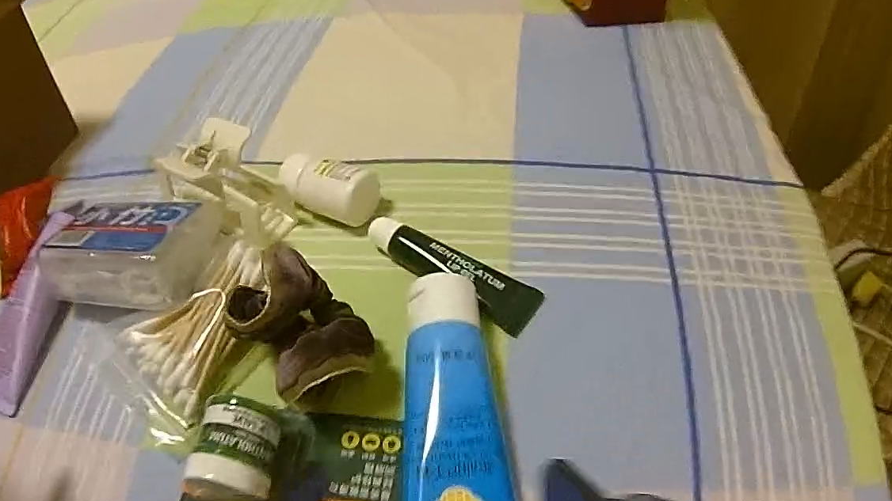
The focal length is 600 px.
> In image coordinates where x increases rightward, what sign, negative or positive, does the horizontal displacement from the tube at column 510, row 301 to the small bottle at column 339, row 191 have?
negative
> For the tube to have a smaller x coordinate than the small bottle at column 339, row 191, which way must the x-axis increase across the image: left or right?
left
